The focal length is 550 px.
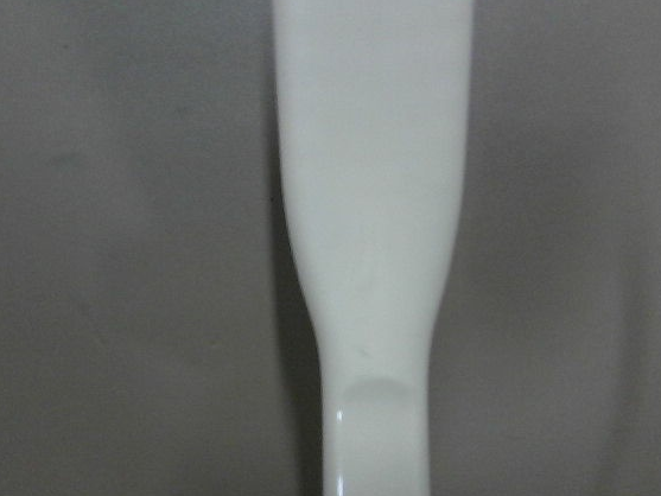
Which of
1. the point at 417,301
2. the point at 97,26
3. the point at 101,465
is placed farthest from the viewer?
the point at 101,465

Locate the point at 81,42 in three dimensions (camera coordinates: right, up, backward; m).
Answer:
(-0.093, 0.077, -0.203)

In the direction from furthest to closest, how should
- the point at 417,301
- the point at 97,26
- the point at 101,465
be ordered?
the point at 101,465, the point at 97,26, the point at 417,301

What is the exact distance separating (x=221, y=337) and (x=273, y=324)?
22mm

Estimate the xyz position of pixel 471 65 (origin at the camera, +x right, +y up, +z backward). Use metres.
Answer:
(0.053, 0.069, -0.209)

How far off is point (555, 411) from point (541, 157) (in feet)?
0.340

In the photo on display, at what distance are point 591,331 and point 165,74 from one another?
195 mm

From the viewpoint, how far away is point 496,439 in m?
0.228

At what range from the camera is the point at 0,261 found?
0.693 feet

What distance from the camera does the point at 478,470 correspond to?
0.751 feet

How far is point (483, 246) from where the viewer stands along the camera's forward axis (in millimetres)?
218

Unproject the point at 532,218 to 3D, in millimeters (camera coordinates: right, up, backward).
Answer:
(79, 11, -217)

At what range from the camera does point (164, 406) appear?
0.723 feet

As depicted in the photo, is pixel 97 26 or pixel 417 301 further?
pixel 97 26

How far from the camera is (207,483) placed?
0.737 feet

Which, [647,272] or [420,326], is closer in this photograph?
[420,326]

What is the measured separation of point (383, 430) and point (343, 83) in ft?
0.296

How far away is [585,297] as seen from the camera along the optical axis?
0.728ft

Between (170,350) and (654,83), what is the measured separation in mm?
215

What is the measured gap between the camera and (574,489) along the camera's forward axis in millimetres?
232

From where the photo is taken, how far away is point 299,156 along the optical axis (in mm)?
146

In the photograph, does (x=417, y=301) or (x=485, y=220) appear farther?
(x=485, y=220)

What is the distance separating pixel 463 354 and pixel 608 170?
0.091 meters
